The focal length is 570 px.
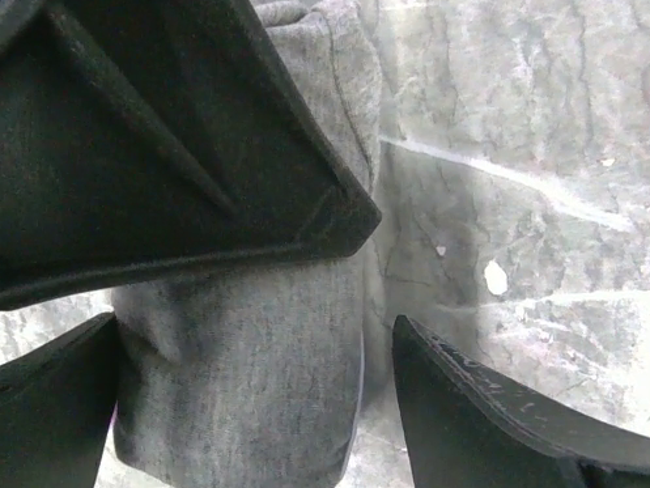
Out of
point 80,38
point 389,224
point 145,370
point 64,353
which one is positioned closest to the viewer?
point 80,38

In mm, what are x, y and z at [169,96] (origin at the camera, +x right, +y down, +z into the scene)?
(-25, -24, 90)

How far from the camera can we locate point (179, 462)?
13.1 cm

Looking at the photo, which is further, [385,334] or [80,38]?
[385,334]

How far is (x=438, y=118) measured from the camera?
150 mm

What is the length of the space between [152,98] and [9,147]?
0.02m

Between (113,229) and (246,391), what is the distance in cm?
5.5

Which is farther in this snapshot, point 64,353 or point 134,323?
point 134,323

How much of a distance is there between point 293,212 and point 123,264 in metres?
0.04

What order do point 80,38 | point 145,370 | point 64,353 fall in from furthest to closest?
point 145,370, point 64,353, point 80,38

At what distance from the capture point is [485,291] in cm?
14.9

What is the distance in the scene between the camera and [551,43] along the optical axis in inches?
5.60

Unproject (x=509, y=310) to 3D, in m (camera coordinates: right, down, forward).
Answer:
(0.047, 0.017, 0.148)

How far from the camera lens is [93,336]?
0.12m

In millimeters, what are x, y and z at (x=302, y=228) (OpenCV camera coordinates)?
(-5, -3, 115)

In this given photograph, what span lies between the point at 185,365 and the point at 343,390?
39 mm

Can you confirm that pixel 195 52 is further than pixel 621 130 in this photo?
No

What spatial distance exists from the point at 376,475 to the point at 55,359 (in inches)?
3.82

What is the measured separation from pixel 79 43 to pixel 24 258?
1.31 inches

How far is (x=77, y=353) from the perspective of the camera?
0.362ft

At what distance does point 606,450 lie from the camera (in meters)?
0.07

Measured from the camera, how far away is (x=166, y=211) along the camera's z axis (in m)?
0.10

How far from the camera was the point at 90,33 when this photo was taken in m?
0.08
